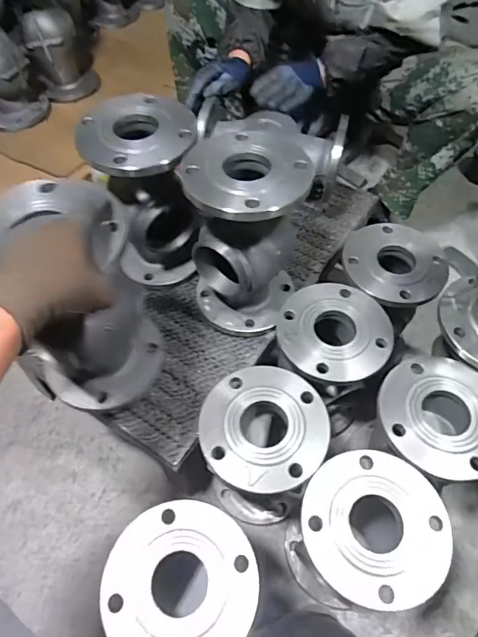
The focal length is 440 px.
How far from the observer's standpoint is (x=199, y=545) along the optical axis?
528mm

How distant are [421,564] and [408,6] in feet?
2.963

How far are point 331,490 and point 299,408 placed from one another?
112 millimetres

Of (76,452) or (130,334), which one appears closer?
(130,334)

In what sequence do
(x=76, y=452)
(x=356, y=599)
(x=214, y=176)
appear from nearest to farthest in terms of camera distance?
(x=356, y=599)
(x=214, y=176)
(x=76, y=452)

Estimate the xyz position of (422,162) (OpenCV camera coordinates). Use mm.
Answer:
(377, -321, 913)

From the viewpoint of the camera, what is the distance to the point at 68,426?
0.879 meters

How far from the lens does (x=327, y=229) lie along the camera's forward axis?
0.917 meters

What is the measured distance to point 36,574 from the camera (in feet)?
2.463

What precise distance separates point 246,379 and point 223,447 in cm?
10.6

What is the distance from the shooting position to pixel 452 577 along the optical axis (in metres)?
0.762

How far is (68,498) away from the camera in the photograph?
81.8 cm

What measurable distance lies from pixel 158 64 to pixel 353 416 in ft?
4.414

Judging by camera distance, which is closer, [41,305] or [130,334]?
[41,305]

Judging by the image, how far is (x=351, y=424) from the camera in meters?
0.879

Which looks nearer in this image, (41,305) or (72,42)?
(41,305)

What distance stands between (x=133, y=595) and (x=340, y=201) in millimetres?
795

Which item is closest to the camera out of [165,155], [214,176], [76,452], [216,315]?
[214,176]

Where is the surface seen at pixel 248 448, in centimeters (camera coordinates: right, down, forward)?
(1.2, 17.3, 59.1)

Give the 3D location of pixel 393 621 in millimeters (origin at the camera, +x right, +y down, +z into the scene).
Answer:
(250, 492, 721)

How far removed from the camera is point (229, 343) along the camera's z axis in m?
0.765

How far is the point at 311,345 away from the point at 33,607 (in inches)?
24.58

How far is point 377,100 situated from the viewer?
3.433ft
